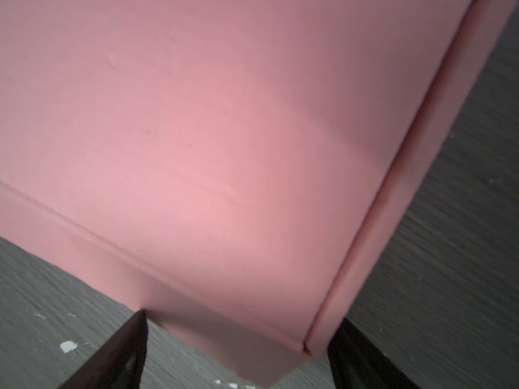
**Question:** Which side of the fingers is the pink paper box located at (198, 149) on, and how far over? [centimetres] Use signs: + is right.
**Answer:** -0.9

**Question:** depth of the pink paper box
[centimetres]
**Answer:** 5.8

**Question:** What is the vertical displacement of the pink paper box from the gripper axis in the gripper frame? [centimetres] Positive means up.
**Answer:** +7.2

